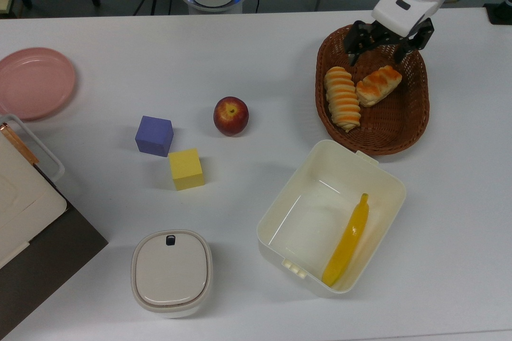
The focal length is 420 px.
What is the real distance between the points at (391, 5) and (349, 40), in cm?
15.2
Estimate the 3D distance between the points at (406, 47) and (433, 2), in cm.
15.7
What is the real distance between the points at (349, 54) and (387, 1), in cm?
18.0
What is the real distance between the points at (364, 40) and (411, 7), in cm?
14.9
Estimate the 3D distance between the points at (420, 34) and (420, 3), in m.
0.16
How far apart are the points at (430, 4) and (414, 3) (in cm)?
2.2
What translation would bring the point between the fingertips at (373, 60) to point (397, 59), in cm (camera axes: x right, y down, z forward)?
4.4, -0.2, -0.6
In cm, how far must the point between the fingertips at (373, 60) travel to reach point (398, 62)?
4.7
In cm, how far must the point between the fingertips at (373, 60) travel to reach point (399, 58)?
4.7
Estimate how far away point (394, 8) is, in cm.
61.5
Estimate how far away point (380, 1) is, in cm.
62.0
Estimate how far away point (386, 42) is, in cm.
74.0
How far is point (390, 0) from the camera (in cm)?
61.8
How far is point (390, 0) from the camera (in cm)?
61.8
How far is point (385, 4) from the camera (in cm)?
61.8
